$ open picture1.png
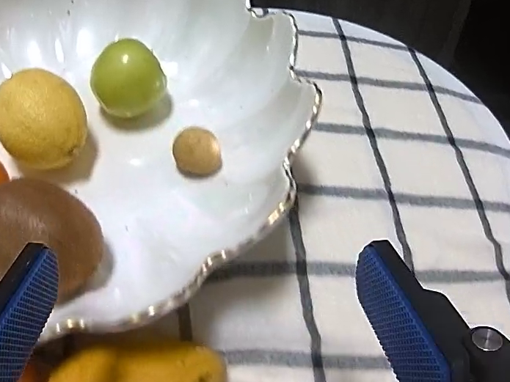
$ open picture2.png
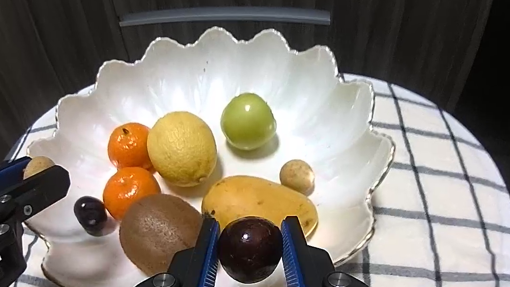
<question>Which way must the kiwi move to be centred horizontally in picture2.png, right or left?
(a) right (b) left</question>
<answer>a</answer>
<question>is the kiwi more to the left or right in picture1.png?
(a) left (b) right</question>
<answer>a</answer>
